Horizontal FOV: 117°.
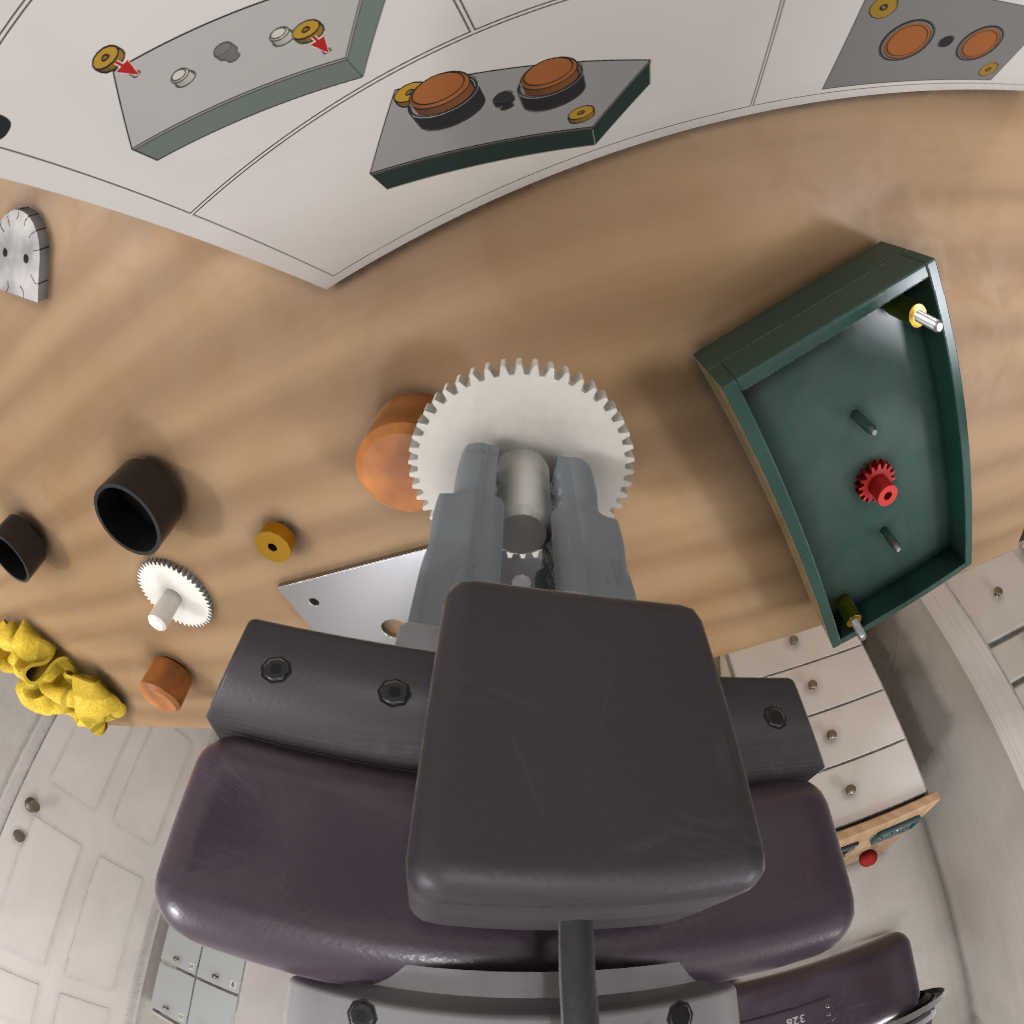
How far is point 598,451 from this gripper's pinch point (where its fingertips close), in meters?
0.027

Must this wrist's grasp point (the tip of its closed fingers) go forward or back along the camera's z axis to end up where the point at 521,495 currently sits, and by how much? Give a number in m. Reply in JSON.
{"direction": "back", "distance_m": 0.021}

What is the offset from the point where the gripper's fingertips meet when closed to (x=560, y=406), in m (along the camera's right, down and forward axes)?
(0.012, -0.024, -0.009)

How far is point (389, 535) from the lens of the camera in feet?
0.995

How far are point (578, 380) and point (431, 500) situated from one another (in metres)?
0.065

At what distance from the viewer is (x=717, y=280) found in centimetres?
20.6

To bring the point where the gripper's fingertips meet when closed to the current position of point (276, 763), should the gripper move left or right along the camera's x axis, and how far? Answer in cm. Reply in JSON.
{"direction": "left", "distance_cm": 3.2}

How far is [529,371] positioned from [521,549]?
5.3cm

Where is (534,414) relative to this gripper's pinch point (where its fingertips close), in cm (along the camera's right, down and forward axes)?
(0.4, -2.2, -0.7)

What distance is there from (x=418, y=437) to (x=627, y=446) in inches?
2.63

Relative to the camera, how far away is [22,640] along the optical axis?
1.288ft

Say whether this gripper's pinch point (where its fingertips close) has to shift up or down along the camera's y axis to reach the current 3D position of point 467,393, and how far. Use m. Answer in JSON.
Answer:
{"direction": "up", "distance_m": 0.028}

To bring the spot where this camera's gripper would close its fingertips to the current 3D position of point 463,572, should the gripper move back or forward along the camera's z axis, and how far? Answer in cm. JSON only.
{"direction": "back", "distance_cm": 5.7}

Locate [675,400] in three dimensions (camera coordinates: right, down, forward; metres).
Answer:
(0.084, -0.058, 0.245)

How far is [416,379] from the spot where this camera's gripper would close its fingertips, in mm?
115

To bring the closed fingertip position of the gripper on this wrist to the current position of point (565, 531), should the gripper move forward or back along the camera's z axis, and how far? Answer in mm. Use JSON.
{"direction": "back", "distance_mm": 38}

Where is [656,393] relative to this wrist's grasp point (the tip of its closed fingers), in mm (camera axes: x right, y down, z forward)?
(71, -53, 85)

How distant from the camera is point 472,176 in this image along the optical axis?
163 millimetres

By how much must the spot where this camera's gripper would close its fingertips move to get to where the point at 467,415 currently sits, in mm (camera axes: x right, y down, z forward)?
(-17, -22, -6)

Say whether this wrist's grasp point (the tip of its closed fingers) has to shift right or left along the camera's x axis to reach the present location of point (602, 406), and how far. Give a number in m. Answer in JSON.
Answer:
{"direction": "right", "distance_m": 0.025}
